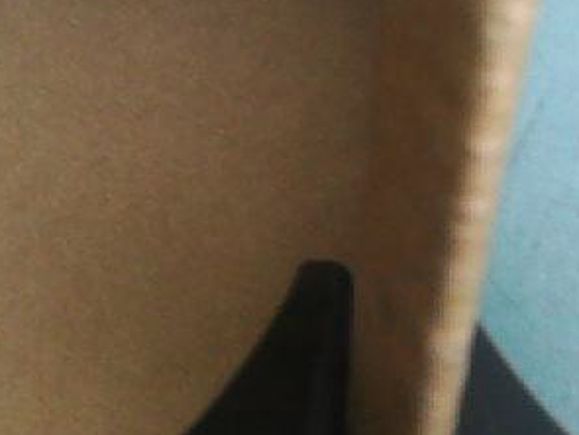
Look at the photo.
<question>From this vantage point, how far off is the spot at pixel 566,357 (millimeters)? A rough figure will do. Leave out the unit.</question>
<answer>307</answer>
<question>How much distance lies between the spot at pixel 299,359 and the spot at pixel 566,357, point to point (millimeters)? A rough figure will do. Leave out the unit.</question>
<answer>230</answer>
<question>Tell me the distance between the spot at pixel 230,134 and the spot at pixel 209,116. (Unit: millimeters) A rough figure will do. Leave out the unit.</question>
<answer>5</answer>
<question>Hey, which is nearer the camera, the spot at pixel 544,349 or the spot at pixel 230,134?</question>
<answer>spot at pixel 230,134</answer>
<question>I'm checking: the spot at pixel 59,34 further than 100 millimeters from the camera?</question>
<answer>Yes</answer>
